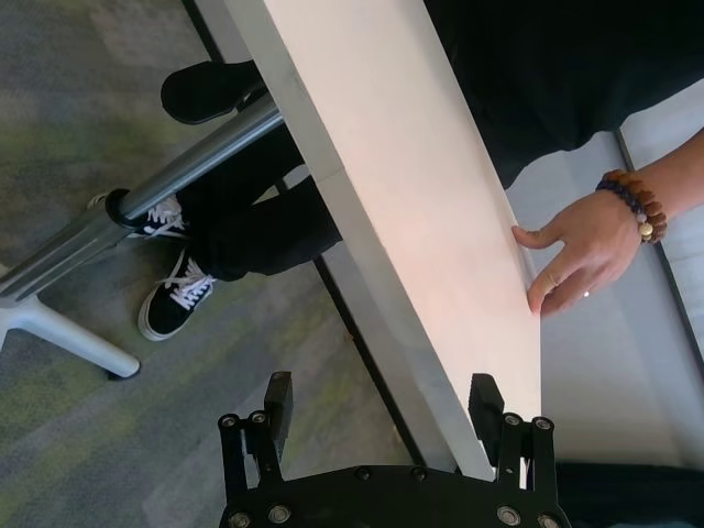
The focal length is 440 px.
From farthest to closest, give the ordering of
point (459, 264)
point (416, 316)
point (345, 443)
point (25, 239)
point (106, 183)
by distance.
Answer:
point (345, 443), point (106, 183), point (25, 239), point (459, 264), point (416, 316)

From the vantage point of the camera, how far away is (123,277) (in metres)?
0.939

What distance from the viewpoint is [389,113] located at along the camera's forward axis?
24.3 centimetres

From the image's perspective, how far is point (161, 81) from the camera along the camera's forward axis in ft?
4.011

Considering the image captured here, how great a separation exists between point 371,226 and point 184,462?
36.63 inches

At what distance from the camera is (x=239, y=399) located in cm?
108.8

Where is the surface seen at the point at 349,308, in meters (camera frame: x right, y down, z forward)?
(-0.010, 0.155, 1.608)

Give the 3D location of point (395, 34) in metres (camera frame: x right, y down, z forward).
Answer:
(0.032, -0.172, 0.319)

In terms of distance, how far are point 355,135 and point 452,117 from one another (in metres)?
0.242

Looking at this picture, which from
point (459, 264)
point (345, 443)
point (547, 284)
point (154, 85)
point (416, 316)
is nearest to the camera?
point (416, 316)

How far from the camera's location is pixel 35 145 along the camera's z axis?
869mm

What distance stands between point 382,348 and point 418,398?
237mm

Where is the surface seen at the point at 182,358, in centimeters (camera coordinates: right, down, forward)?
(-39.0, 21.0, 99.3)

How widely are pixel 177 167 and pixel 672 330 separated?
4.444 ft

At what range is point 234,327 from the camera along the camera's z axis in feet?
3.791

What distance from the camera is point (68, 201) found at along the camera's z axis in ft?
2.913

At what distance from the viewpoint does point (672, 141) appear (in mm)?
1052

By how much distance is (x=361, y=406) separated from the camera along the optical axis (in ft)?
4.981

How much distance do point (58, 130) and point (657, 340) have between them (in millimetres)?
1617

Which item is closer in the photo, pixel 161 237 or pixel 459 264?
pixel 459 264

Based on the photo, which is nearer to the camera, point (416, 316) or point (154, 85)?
point (416, 316)

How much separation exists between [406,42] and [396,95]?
10.4 cm

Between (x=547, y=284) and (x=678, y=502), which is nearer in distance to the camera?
(x=547, y=284)
